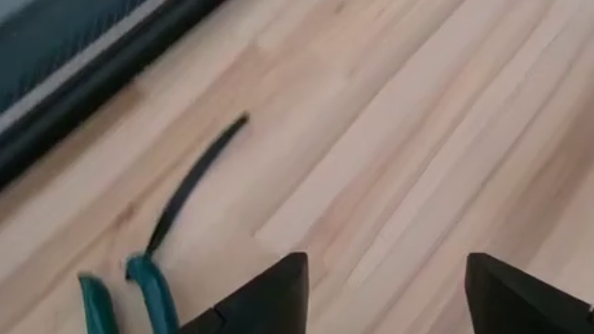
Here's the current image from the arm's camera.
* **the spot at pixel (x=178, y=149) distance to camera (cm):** 29.5
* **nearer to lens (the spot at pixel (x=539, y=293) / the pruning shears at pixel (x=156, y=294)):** spot at pixel (x=539, y=293)
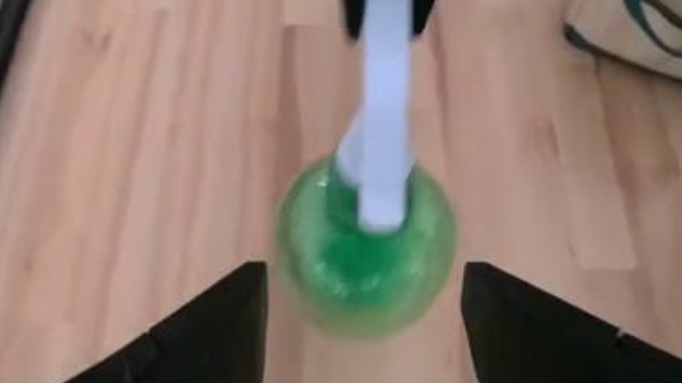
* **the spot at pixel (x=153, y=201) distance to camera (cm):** 44.4
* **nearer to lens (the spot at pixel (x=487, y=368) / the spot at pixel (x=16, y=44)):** spot at pixel (x=487, y=368)
